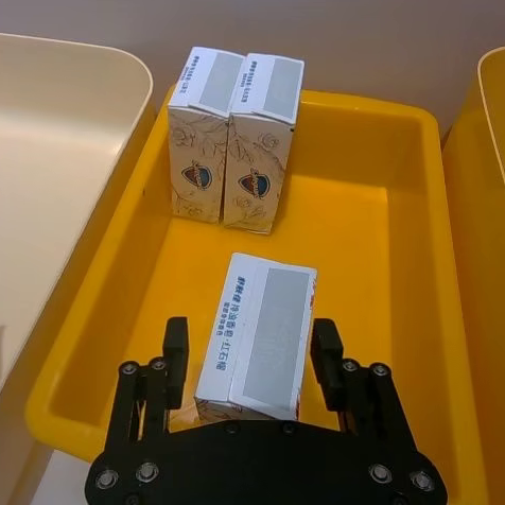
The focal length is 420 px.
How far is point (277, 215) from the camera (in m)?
0.314
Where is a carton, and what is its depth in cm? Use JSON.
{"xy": [262, 120], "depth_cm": 22.1}
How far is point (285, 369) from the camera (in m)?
0.144
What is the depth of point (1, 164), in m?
0.346
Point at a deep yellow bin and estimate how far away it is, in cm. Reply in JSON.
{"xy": [364, 213], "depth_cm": 31.5}
